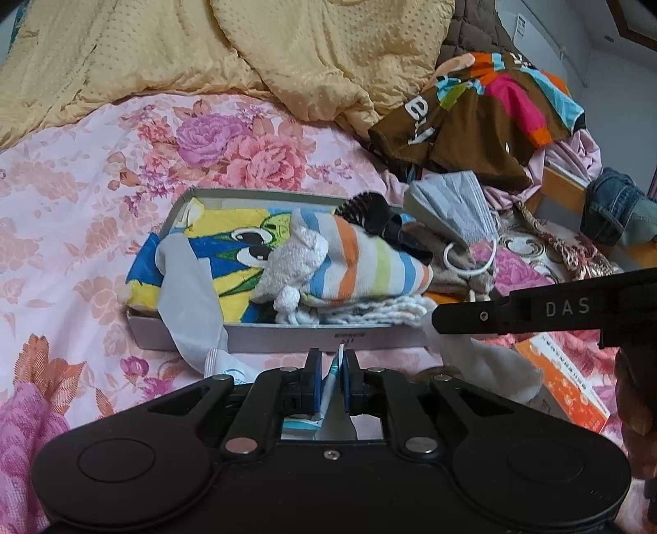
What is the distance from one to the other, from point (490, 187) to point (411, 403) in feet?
1.721

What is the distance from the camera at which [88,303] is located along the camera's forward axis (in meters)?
0.183

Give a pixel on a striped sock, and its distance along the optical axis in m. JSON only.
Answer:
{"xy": [361, 263], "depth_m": 0.215}

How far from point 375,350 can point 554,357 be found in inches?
7.32

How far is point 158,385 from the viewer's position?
0.180 meters

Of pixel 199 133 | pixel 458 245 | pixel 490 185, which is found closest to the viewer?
pixel 458 245

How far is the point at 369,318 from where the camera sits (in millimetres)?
226

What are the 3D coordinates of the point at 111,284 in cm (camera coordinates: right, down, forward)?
(-18.8, 0.0, 21.2)

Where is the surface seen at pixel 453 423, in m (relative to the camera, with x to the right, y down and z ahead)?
(0.032, 0.037, 0.071)

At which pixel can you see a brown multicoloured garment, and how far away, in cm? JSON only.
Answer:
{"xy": [485, 111], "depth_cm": 46.5}

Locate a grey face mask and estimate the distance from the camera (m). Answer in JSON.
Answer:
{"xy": [452, 206], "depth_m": 0.292}

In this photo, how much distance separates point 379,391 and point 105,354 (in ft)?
0.635

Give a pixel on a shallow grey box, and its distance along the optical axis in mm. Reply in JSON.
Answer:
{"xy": [288, 331], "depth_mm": 215}

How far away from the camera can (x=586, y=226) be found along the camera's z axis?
0.378m

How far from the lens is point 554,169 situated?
0.473m

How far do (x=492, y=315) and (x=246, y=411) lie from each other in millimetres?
107

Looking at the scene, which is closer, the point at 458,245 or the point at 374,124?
the point at 458,245

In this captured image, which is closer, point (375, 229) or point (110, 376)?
point (110, 376)

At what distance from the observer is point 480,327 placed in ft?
0.424

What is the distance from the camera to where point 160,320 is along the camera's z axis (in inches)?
7.52

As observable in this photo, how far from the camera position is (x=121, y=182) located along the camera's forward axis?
1.018 ft

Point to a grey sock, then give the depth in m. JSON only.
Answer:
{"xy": [193, 304], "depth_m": 0.190}

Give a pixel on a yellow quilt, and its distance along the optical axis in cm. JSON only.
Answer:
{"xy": [205, 49], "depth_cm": 44.9}
